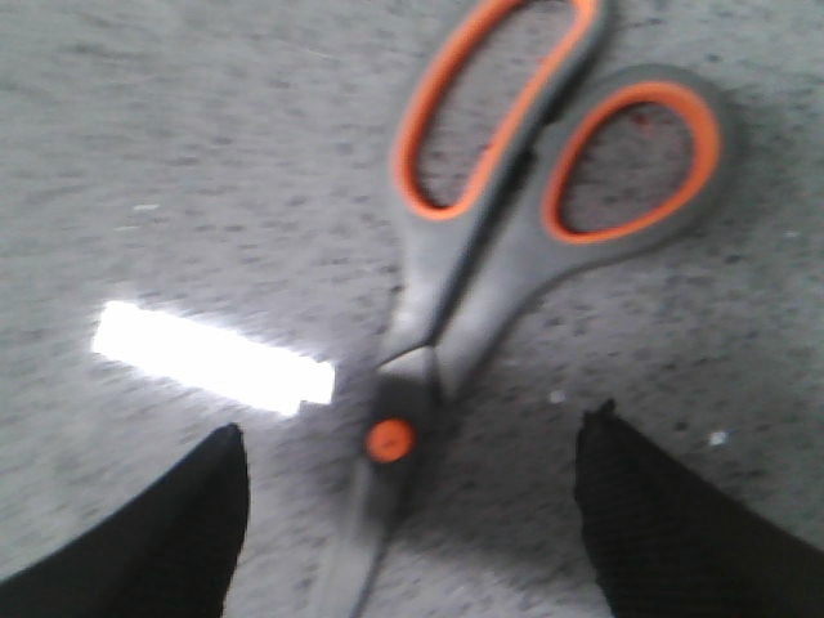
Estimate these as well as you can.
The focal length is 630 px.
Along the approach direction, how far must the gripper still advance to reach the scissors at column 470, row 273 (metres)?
approximately 0.044 metres

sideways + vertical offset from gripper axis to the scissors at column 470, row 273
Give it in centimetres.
1.3 centimetres right, then 2.3 centimetres up

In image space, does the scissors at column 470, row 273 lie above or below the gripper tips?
above

